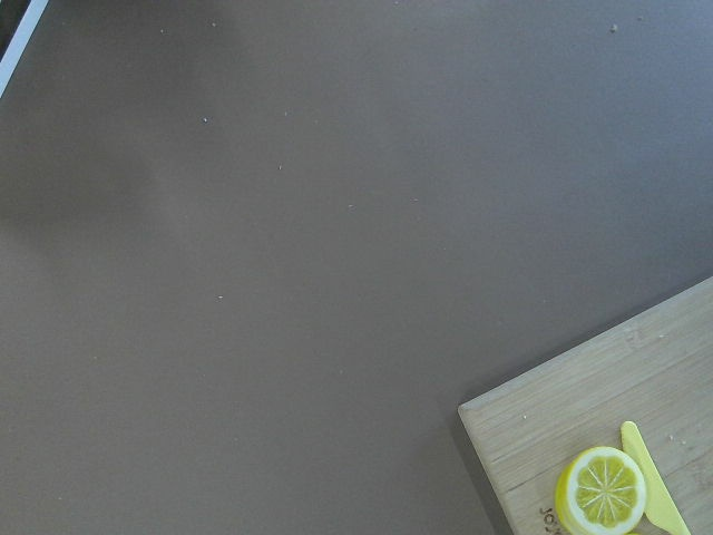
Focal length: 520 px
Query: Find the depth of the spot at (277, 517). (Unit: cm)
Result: 35.5cm
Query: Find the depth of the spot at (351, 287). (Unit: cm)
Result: 38.3cm
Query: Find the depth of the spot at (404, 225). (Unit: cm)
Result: 39.4cm
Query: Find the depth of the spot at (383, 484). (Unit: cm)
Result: 36.6cm
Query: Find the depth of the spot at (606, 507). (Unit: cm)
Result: 35.0cm
